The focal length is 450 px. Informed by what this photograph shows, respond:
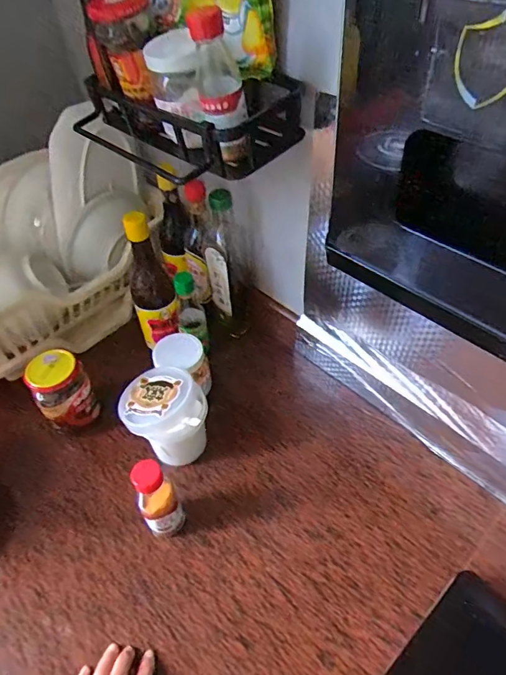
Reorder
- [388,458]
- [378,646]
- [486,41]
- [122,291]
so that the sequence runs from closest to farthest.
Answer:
[486,41], [378,646], [388,458], [122,291]

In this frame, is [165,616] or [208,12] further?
[165,616]

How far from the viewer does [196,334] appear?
0.712 m

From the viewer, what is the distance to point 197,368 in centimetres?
64.8

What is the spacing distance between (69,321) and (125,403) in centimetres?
23.6

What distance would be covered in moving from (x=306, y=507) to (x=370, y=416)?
0.180 meters

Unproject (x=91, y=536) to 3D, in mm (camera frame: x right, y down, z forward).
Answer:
(-206, 254, 572)

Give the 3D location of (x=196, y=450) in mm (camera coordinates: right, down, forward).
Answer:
(-80, 159, 627)

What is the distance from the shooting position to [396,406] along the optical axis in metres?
0.654

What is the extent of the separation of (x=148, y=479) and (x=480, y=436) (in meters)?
0.408

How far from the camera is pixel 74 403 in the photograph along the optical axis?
63.6 cm

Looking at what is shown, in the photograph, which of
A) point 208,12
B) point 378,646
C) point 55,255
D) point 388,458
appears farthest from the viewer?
point 55,255

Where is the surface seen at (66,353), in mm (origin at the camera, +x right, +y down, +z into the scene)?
(-257, 23, 617)

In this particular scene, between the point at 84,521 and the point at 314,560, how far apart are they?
0.981 ft

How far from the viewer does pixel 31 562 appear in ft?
1.839

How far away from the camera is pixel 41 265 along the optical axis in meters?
0.708

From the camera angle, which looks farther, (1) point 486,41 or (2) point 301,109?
(2) point 301,109

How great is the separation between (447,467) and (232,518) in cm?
30.5

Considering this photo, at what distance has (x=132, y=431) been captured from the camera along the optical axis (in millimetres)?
571

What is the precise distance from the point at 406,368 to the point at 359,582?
27.7 centimetres

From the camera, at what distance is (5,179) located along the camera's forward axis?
2.391 feet

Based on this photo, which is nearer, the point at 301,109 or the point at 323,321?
the point at 301,109

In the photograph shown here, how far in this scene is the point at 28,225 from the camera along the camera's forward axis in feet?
2.148
